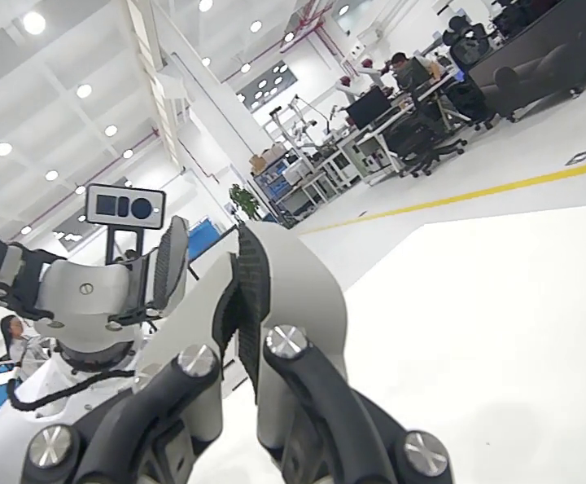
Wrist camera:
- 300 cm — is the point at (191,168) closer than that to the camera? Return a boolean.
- False
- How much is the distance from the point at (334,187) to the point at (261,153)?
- approx 143 cm
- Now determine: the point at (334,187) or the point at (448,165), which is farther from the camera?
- Probably the point at (334,187).
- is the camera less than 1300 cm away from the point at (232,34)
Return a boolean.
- True
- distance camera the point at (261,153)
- Roughly 629 cm from the viewpoint.
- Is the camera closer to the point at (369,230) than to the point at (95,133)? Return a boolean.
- True
